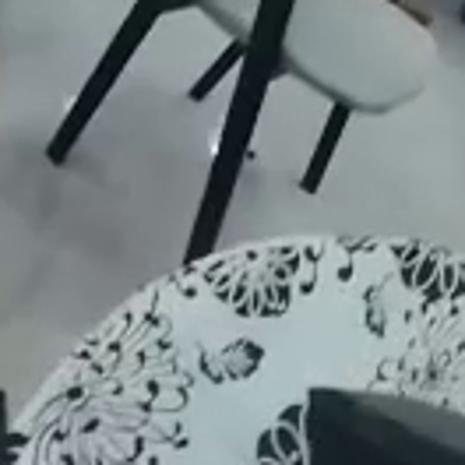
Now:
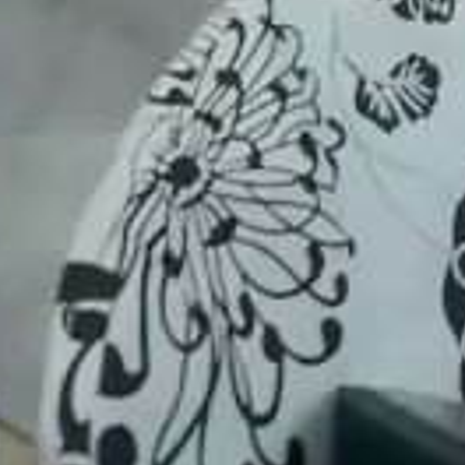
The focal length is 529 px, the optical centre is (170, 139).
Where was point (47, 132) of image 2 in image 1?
[17, 327]
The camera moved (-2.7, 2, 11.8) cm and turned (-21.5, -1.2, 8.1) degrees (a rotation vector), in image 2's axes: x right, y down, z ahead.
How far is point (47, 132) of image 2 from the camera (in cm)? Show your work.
Same point in image 1: (17, 327)
Lens distortion: too large to triangulate
Depth by eye ≈ 61.1 cm
